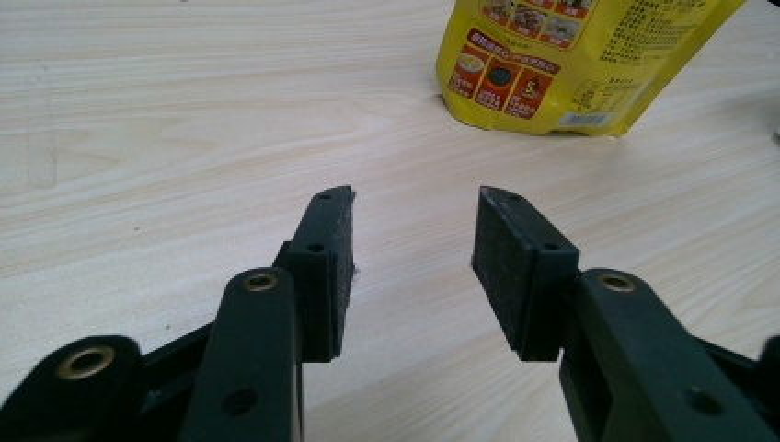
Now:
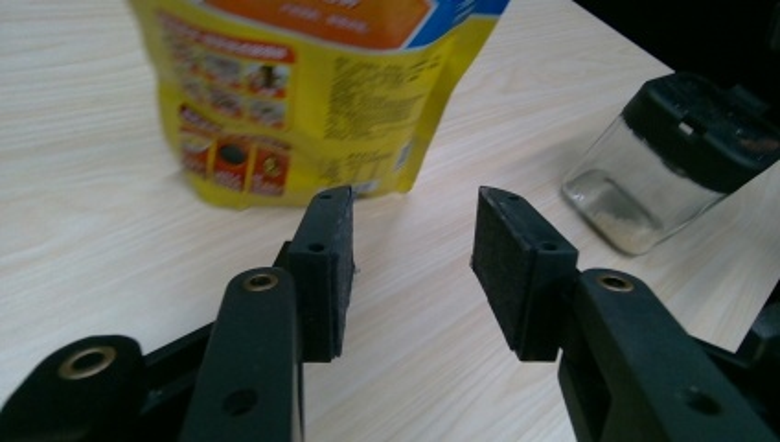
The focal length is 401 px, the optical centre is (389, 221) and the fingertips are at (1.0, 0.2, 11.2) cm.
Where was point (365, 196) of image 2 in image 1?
[588, 131]
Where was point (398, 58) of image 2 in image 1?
out of view
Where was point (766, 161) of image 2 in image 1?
out of view
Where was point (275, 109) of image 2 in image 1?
[569, 29]
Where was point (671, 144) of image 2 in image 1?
out of view
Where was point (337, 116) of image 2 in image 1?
[618, 39]
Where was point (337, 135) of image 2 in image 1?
[611, 57]
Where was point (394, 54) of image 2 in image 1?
out of view
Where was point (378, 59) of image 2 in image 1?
out of view
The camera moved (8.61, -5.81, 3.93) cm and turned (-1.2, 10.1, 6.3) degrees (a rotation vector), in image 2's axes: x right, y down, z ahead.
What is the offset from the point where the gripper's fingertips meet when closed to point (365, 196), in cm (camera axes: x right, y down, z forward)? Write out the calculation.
In image 1: (588, 131)
Lens distortion: small
Without the rotation = (588, 131) rotated by (1.2, -10.1, -6.3) degrees = (497, 112)
Disparity in x = 497 - 365 = 132 px
Pixels from centre = 497 - 389 = 108 px
Depth = (focal length · move right - pixels from centre · move ahead) / disparity = (401 · 8.61 - 108 · 3.93) / 132 = (3452.61 - 424.44) / 132 = 3028.17 / 132 = 22.9 cm
Right of the camera = (x - centre x) · depth / focal length = (365 - 389) · 22.9 / 401 = -1.4 cm
Down from the camera = (y - centre y) · depth / focal length = (196 - 221) · 22.9 / 401 = -1.4 cm
From the fingertips = (right, down, depth) - fingertips = (-1.4, -1.4, 22.9) - (1.0, 0.2, 11.2) = (-2.4, -1.6, 11.7) cm
If I closed now, would that point be between the fingertips? no
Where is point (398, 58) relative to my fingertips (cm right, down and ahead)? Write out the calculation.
In image 1: out of view, so can't triangulate
Depth ≈ 14.6 cm
Right of the camera = (x - centre x) · depth / focal length = (398 - 389) · 14.6 / 401 = 0.3 cm
Down from the camera = (y - centre y) · depth / focal length = (58 - 221) · 14.6 / 401 = -5.9 cm
From the fingertips = (right, down, depth) - fingertips = (0.3, -5.9, 14.6) - (1.0, 0.2, 11.2) = (-0.7, -6.1, 3.4) cm
If I closed now, would that point be between the fingertips? no
